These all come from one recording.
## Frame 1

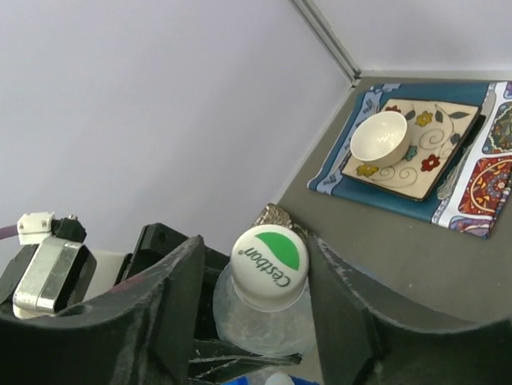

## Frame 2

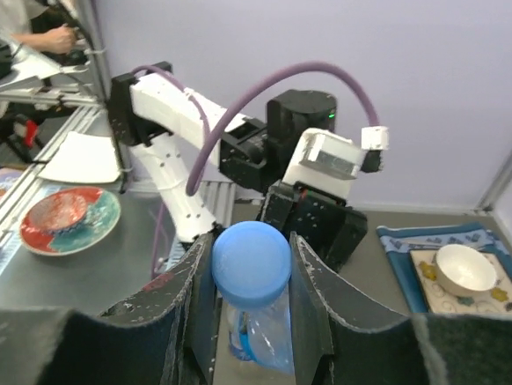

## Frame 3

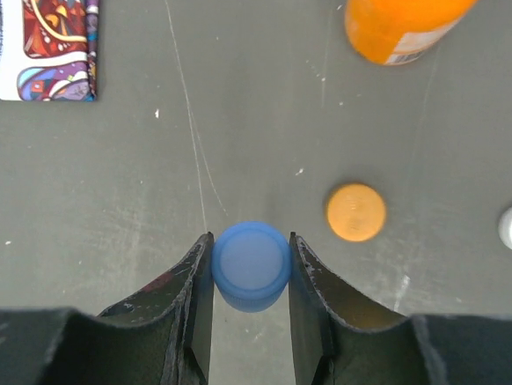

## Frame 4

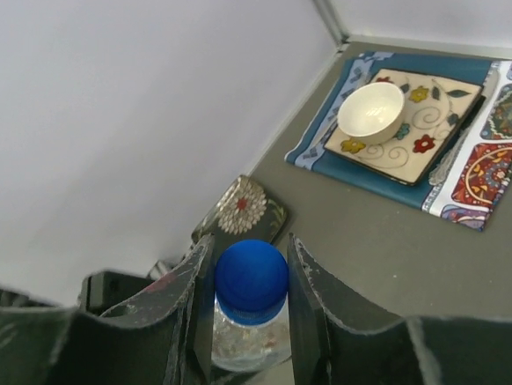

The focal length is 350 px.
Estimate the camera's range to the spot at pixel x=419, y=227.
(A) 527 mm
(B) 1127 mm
(A) 527 mm
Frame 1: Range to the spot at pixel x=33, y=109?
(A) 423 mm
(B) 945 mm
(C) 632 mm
(C) 632 mm
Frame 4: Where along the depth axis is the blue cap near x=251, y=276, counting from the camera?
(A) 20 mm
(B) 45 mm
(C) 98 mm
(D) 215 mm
(C) 98 mm
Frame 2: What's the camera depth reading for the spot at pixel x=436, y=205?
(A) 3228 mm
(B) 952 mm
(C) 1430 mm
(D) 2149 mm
(B) 952 mm
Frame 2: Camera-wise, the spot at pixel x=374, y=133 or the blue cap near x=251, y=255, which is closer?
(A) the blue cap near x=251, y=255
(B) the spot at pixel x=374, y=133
(A) the blue cap near x=251, y=255
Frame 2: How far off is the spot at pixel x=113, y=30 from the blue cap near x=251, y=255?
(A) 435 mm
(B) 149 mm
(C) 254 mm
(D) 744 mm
(D) 744 mm
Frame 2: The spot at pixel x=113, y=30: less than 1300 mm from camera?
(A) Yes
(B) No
(A) Yes
